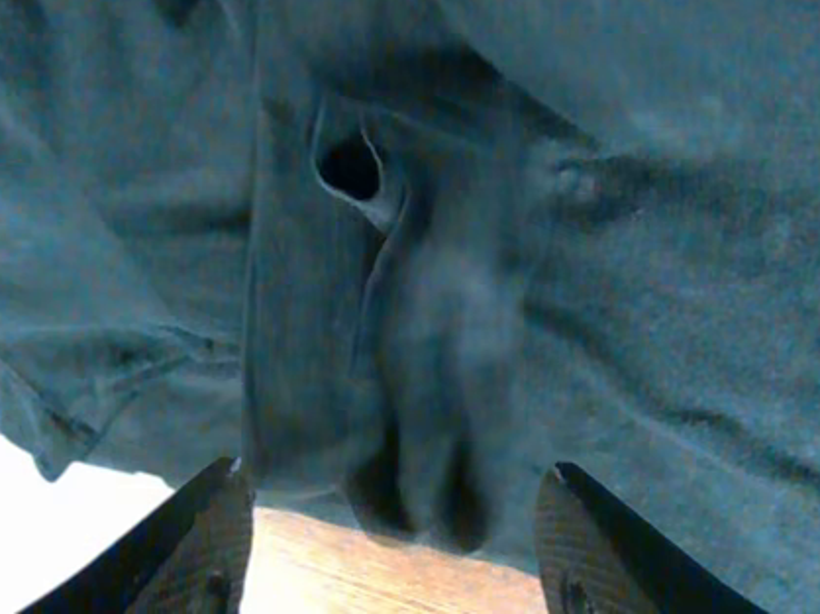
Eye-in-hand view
(1) Could you work out how far sideways the hand needs to shift to line up with the cloth seen at x=77, y=230? I need it in centimetres. Tell me briefly.
Solution: I'd say 9.9 centimetres to the left.
(2) How far forward is the cloth seen at x=77, y=230, measured from the fingertips along where the gripper points? I need it in centimetres. Tell me briefly.
Solution: 11.2 centimetres in the pointing direction.
